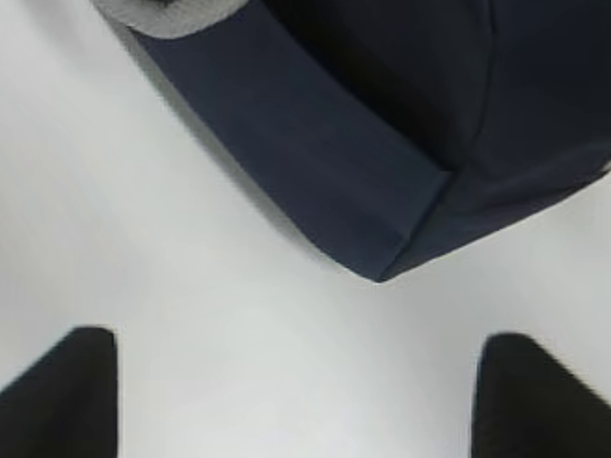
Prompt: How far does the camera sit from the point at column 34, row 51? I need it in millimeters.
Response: 390 millimeters, roughly.

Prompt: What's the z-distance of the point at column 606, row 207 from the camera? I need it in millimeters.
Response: Roughly 420 millimeters from the viewpoint.

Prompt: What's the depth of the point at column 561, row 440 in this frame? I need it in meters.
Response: Roughly 0.095 meters.

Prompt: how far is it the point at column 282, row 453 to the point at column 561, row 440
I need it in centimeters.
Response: About 30.2 centimeters.

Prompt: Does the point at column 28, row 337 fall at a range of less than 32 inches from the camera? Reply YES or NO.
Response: YES

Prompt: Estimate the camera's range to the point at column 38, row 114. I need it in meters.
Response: I'd estimate 0.386 meters.

